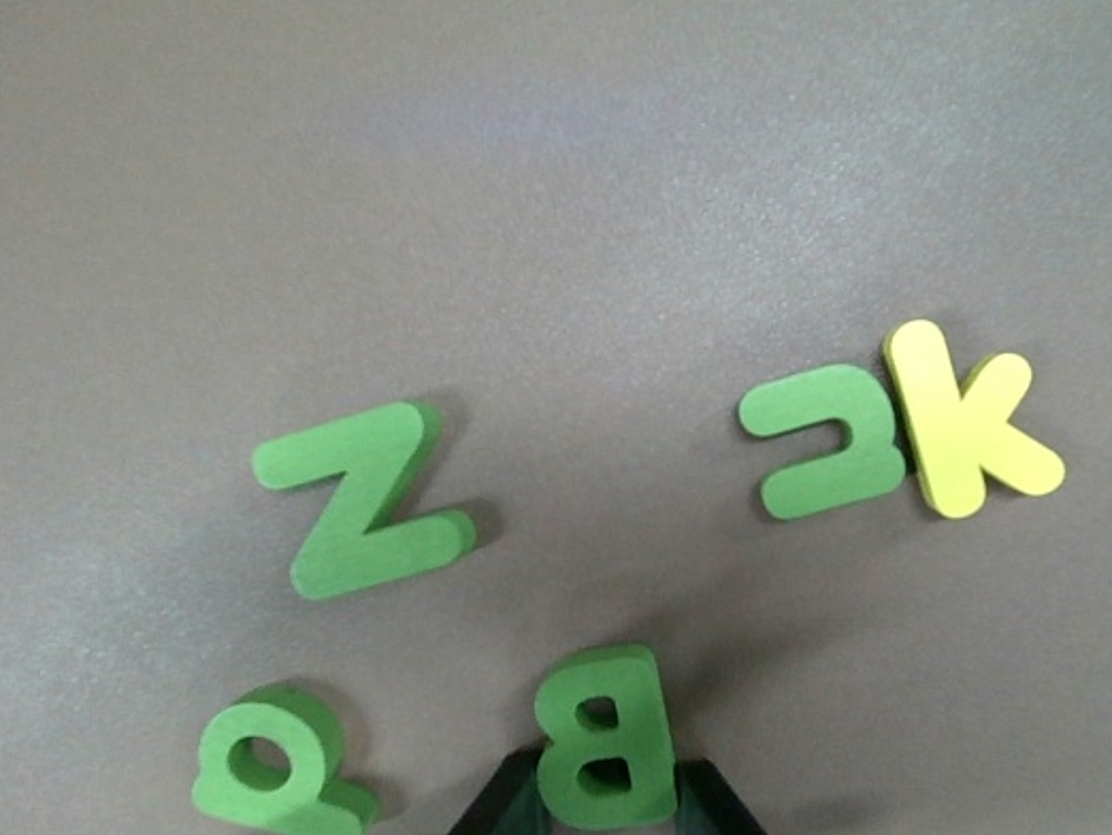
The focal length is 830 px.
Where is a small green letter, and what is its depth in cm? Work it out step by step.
Pixel: (608, 763)
Edges: (600, 649), (610, 827)
Size in pixels = √((610 − 600)² + (827 − 649)²) = 178 px
Physical size ≈ 3.3 cm
Distance = focal length × physical size / size in pixels = 830 × 3.3 / 178 = 15.4 cm
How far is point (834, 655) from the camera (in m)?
0.15
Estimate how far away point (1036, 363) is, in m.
0.14
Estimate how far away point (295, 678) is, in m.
0.15
